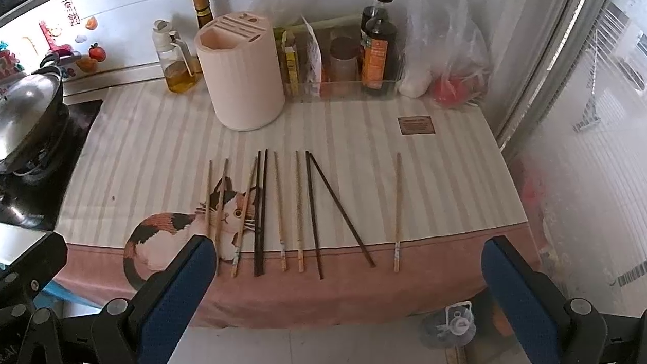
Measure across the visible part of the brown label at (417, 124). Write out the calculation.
Actual size ~ 8.2 cm
Endpoints: (399, 126), (433, 124)
Apparent size = sqrt((433 - 399)**2 + (126 - 124)**2) = 34 px
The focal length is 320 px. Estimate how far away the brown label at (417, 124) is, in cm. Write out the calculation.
Depth = focal length * actual size / apparent size = 320 * 8.2 / 34 = 77.2 cm
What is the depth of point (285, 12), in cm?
66.8
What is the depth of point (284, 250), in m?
0.52
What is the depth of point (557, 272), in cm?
65.7
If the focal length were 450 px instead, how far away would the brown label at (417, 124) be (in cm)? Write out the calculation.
Depth = focal length * actual size / apparent size = 450 * 8.2 / 34 = 108.5 cm
